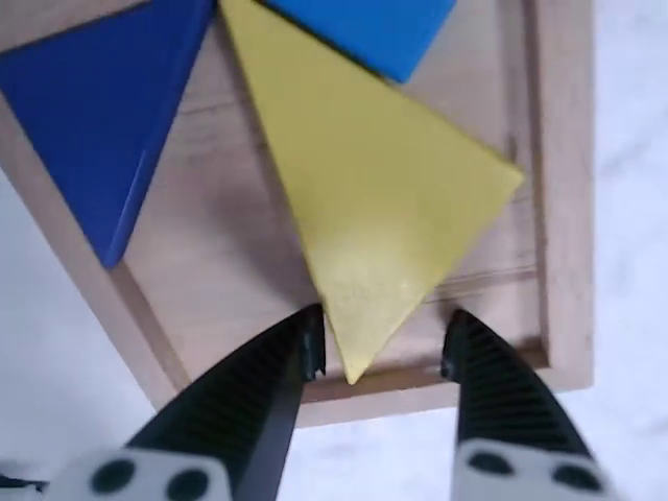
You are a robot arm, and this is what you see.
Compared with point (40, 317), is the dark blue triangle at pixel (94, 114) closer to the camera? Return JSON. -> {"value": true}
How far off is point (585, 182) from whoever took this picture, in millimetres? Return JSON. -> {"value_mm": 102}
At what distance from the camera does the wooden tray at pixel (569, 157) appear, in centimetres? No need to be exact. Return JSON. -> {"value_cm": 10}
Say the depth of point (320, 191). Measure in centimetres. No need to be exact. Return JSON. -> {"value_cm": 11}
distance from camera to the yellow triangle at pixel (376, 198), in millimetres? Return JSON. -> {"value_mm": 106}
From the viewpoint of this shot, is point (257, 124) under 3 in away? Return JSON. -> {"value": false}
